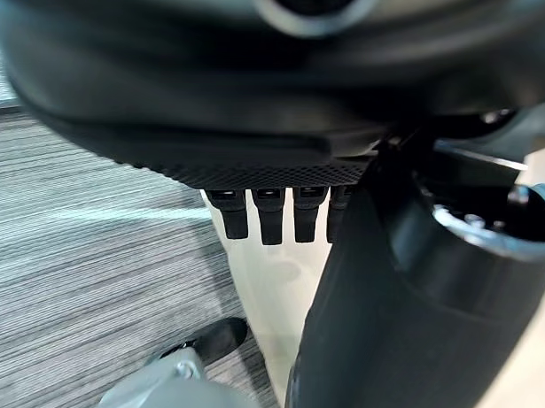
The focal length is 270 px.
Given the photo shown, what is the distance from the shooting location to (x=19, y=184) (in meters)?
0.584

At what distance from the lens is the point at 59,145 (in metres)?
0.623

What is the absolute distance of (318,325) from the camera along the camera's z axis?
8.2 centimetres

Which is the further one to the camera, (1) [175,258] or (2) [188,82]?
(1) [175,258]

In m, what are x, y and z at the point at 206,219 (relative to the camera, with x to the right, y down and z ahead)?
(-0.159, 0.039, 0.654)

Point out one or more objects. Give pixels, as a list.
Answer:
- grey striped floor (86,256)

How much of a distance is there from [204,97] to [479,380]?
0.285ft

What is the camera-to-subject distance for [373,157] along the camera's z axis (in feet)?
0.233

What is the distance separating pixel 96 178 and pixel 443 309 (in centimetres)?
71.7

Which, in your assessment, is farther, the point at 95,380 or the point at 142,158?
the point at 95,380

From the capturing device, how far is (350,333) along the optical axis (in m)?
0.069

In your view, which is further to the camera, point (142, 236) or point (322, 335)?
point (142, 236)

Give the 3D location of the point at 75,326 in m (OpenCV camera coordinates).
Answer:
(-0.386, 0.241, 0.539)

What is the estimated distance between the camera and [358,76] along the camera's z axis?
0.048 metres

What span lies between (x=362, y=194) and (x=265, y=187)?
3.6 centimetres

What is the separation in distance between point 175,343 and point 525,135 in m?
0.650

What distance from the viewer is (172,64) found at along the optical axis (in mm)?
50

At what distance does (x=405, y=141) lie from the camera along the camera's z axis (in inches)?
2.48
